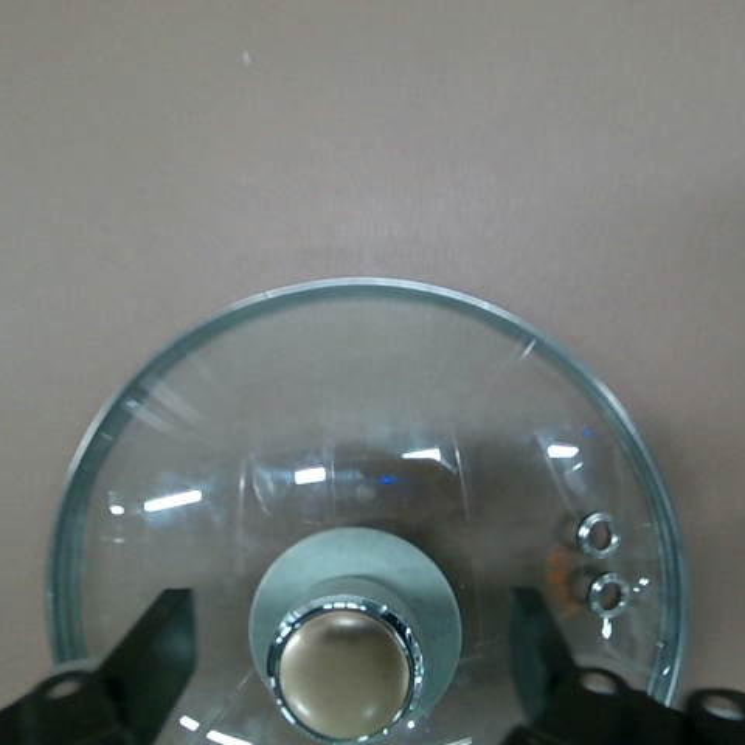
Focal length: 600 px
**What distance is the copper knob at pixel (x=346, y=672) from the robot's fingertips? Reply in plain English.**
Straight-line range from the fingertips to the copper knob at pixel (x=346, y=672): 2.0 cm.

